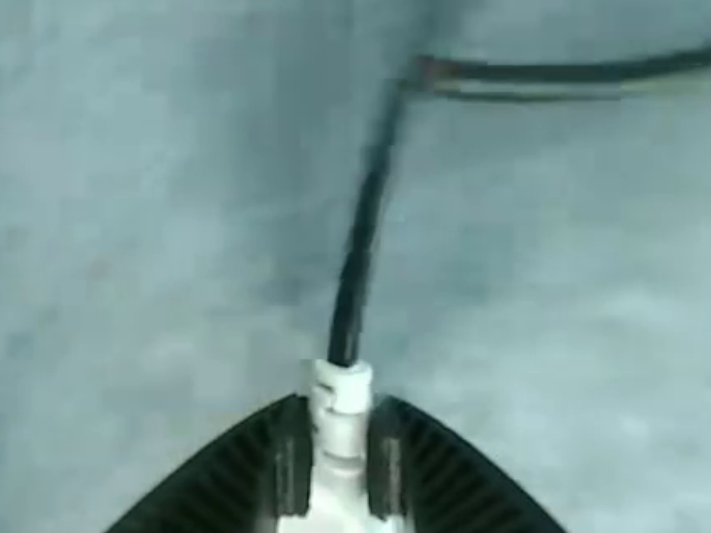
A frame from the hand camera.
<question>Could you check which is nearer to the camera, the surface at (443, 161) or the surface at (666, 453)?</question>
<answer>the surface at (443, 161)</answer>
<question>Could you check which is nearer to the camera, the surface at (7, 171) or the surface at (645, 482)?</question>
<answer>the surface at (7, 171)</answer>
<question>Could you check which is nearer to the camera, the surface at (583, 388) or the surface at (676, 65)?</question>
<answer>the surface at (676, 65)</answer>
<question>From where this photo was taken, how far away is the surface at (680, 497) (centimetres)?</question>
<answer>approx. 14.4 centimetres</answer>
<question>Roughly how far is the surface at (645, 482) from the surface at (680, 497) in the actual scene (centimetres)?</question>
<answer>approx. 0.8 centimetres</answer>
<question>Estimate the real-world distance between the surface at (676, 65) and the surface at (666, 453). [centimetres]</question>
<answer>approx. 7.3 centimetres</answer>
